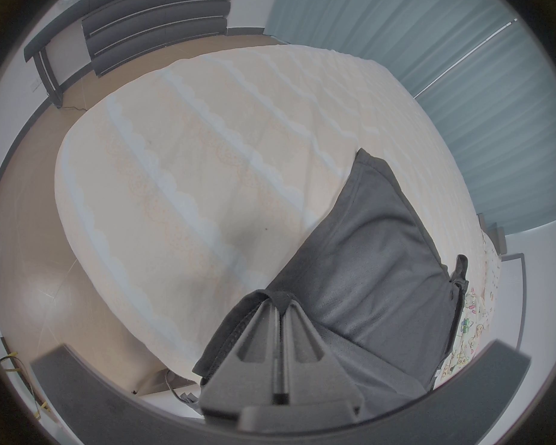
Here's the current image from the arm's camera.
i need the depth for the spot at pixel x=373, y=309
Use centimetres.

14.2

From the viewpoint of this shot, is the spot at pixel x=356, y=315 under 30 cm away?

Yes

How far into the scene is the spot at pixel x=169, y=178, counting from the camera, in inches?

4.4

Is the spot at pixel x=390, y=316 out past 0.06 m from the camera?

Yes

